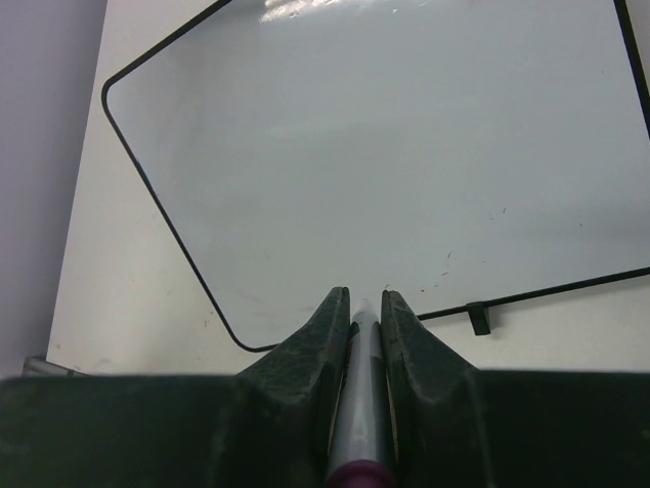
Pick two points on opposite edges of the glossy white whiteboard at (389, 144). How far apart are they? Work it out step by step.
True span ~ 41.6 cm
Edges: (151, 190), (639, 97)
Apparent span = sqrt((639 - 151)**2 + (190 - 97)**2) = 497 px
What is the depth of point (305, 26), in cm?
32.4
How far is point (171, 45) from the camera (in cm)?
36.2
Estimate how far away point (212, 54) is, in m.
0.35
